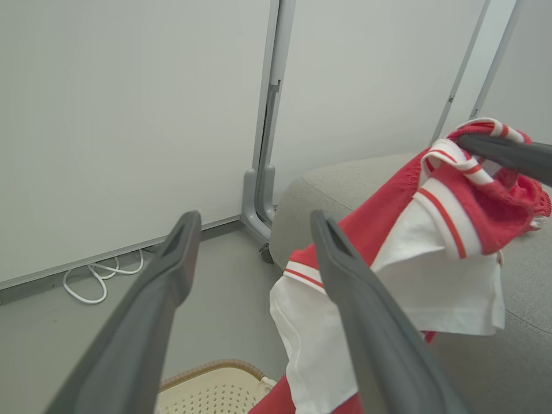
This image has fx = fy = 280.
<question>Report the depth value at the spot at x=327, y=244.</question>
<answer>0.084 metres</answer>
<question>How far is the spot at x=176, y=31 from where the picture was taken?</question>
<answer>0.562 metres</answer>
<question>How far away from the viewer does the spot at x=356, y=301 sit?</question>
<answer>0.069 metres</answer>
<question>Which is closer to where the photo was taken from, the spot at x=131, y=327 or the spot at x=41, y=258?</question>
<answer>the spot at x=131, y=327</answer>
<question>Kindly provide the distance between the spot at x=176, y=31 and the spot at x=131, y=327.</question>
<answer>0.663 metres</answer>
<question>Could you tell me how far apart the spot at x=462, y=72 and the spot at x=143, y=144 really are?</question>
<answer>1.455 metres</answer>
